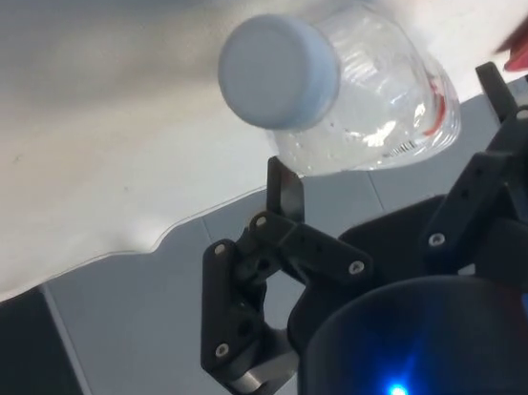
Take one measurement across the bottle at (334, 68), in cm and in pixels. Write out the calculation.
Physical size ≈ 5.7 cm
Endpoints: (327, 14), (349, 169)
Size in the image = √((349 − 327)² + (169 − 14)²) = 157 px
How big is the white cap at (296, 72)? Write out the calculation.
Physical size ≈ 3.6 cm
Endpoints: (219, 72), (339, 72)
Size in the image = 339 − 219 = 120 px
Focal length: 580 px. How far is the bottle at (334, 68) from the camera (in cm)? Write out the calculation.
Depth = focal length × physical size ÷ size in the image = 580 × 5.7 ÷ 157 = 21.1 cm
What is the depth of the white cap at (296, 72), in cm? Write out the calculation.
Depth = focal length × physical size ÷ size in the image = 580 × 3.6 ÷ 120 = 17.4 cm
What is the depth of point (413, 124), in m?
0.21
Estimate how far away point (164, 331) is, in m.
1.23
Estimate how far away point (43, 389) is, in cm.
114.5
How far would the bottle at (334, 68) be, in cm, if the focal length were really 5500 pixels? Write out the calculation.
Depth = focal length × physical size ÷ size in the image = 5500 × 5.7 ÷ 157 = 199.7 cm
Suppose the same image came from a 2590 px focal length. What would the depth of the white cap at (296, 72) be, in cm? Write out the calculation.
Depth = focal length × physical size ÷ size in the image = 2590 × 3.6 ÷ 120 = 77.7 cm
